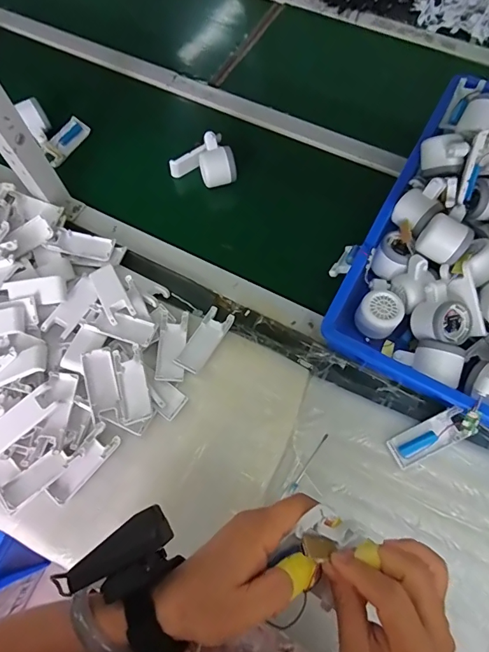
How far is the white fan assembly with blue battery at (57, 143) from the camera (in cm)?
75.1
